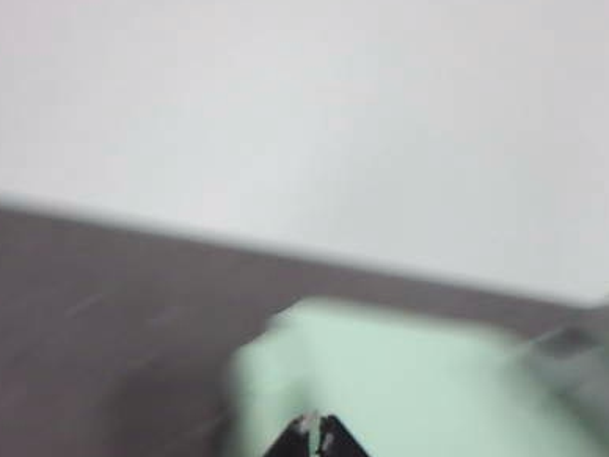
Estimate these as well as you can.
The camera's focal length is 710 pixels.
Prompt: I want to know how far the point at (2, 69) is from the camera. [centimeters] Digits only.
Response: 65.6

Prompt: please estimate depth for the point at (586, 446)
[centimeters] Digits only.
Response: 33.7

Prompt: how about the point at (485, 376), is it farther than 20 cm from the camera
Yes or no?
Response: yes

Prompt: Identify the one closer to the camera: the point at (391, 280) or the point at (63, 325).
Response: point at (63, 325)

Prompt: For the log: distance between the point at (485, 376) and the point at (586, 446) (centimeters)? Digits only.
Response: 9.5

Prompt: Given 140 cm, is the point at (347, 41) nearer the camera than that? Yes or no?
Response: yes

